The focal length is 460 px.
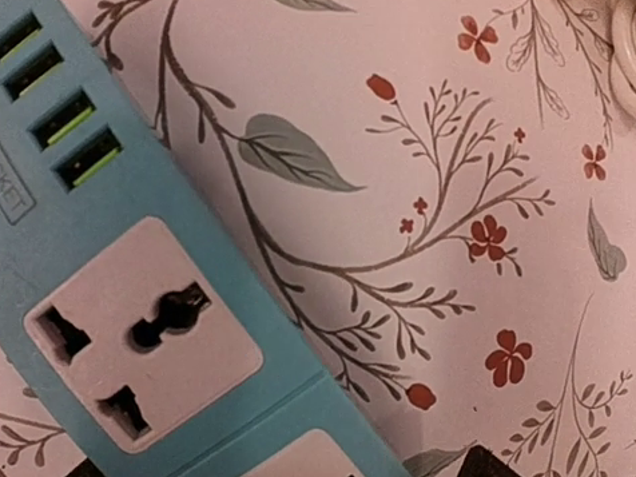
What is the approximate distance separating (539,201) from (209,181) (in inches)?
3.66

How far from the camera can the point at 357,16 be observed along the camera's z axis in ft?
0.369

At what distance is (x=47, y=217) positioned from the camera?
0.069 m

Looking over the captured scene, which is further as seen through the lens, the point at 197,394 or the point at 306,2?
the point at 306,2

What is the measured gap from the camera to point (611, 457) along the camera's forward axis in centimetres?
13.4

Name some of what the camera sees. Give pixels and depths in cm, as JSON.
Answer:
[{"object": "teal power strip", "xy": [119, 287], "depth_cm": 7.2}]

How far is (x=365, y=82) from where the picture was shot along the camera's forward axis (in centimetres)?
11.3

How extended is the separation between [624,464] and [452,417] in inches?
3.63

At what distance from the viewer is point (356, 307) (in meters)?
0.114

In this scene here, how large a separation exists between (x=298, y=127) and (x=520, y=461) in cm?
12.2

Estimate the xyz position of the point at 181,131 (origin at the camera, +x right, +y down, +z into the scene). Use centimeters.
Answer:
(-3.3, -2.6, 10.5)

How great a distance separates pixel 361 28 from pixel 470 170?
4.8cm

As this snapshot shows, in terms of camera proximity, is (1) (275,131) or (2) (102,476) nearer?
(2) (102,476)

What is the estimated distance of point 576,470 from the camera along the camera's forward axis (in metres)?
0.131

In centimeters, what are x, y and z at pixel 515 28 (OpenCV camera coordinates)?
(6.2, -6.4, 12.2)

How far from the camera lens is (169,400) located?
0.074 m

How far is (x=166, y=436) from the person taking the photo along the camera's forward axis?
0.074 m
